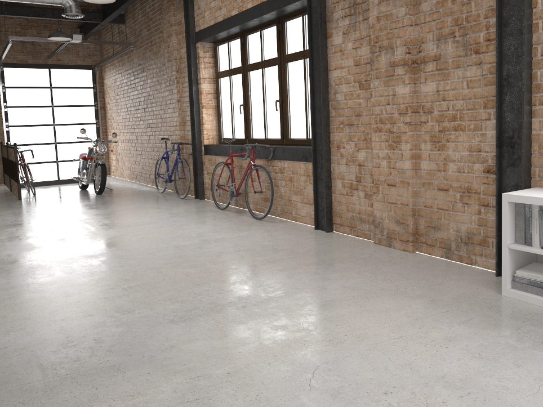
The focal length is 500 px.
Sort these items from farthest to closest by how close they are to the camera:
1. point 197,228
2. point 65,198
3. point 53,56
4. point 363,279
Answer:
point 53,56
point 65,198
point 197,228
point 363,279

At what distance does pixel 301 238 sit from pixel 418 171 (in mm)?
1471

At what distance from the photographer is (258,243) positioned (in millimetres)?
5099

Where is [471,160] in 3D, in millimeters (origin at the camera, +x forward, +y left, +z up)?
(3873, -1567, 335)

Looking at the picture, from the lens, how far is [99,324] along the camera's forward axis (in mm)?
3165

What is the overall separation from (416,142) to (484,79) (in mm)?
827

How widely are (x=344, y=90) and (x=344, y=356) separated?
3.15 meters

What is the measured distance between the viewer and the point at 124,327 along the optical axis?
3102mm

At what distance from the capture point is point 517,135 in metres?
3.46

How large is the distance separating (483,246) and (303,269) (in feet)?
4.66

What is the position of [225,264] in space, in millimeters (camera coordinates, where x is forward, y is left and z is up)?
(4376, 403, -531)

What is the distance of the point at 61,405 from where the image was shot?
227 centimetres

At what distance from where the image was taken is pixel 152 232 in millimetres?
5856

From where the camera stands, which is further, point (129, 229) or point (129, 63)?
point (129, 63)

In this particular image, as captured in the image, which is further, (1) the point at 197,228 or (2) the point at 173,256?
(1) the point at 197,228

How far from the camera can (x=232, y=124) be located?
7.78 m

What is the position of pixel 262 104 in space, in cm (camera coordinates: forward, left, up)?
(695, 12, 139)

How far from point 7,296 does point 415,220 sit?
3.35 meters

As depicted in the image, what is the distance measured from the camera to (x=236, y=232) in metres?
5.68

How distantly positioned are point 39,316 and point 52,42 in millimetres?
11163

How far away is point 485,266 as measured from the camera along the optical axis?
3.90 m

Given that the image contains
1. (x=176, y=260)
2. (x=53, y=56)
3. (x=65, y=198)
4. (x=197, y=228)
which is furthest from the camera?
(x=53, y=56)
